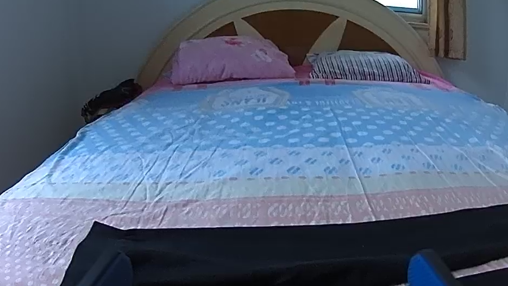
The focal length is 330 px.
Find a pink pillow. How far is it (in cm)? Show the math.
Pixel: (206, 60)
Opposite edges: (173, 62), (286, 55)
Size in the image = √((286 − 173)² + (62 − 55)²) = 113 px
Actual size ≈ 56.6 cm
Distance = focal length × actual size ÷ size in the image = 330 × 56.6 ÷ 113 = 165.3 cm
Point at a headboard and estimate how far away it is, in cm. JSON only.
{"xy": [303, 16], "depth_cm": 183.0}
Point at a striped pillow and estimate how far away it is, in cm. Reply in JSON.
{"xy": [333, 65], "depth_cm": 164.3}
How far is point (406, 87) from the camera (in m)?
1.449
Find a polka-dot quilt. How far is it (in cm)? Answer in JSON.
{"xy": [237, 153], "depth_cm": 74.9}
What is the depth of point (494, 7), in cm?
176.2
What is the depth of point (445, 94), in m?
1.321
